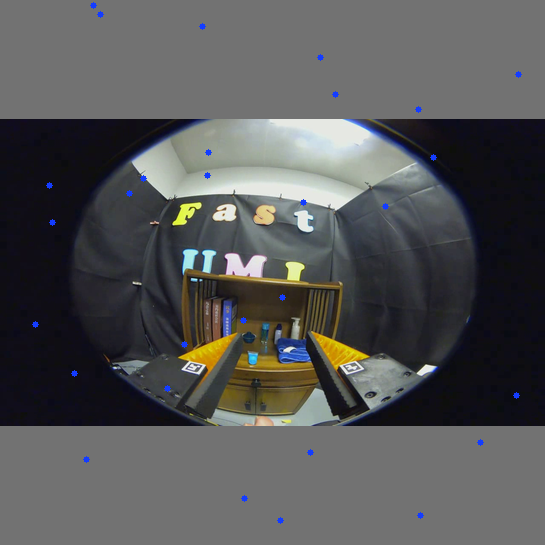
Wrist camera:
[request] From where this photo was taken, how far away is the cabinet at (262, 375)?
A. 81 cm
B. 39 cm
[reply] B
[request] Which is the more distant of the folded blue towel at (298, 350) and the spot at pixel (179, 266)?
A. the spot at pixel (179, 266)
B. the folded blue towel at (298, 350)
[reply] A
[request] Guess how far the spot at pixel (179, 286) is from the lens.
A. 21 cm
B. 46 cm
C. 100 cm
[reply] C
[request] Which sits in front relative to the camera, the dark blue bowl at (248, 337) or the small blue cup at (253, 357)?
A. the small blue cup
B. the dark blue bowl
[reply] A
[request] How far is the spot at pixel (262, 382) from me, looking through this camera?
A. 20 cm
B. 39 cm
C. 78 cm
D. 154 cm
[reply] B
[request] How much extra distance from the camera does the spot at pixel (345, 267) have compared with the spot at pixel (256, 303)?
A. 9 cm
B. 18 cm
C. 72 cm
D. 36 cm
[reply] D
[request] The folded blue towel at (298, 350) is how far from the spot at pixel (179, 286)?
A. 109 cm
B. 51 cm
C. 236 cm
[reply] A
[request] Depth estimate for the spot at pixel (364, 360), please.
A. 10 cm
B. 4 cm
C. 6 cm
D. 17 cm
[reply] C
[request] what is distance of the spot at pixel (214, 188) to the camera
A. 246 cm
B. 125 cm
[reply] B
